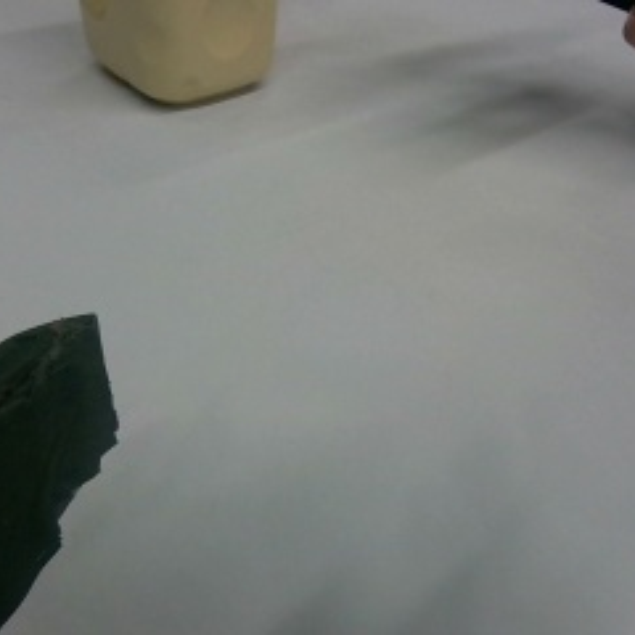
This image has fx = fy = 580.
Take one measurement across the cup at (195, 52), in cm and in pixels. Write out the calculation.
True size ≈ 9.2 cm
Opposite edges: (93, 52), (271, 52)
Apparent size = 271 - 93 = 178 px
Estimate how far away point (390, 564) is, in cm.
15.2
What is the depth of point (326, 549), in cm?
15.2
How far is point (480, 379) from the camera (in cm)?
20.1
